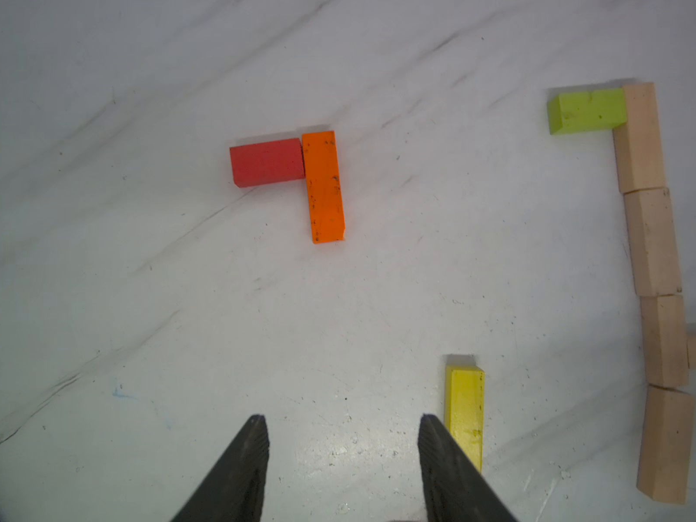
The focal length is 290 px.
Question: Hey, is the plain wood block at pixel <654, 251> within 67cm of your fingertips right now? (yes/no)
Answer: yes

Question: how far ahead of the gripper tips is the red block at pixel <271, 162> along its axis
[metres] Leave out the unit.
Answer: 0.191

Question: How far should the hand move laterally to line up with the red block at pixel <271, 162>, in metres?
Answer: 0.054 left

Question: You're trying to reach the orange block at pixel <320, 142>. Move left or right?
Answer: left

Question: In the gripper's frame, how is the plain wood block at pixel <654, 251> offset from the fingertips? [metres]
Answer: 0.279 right / 0.020 down / 0.172 forward

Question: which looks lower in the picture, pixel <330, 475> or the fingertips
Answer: pixel <330, 475>

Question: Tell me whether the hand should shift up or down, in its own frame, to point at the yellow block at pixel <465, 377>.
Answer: down

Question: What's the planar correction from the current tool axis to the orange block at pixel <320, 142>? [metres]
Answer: 0.013 left / 0.061 up

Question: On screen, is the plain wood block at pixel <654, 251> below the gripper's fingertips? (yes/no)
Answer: no

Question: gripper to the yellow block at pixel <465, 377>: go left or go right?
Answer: right

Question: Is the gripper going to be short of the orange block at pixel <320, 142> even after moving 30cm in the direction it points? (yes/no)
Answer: no

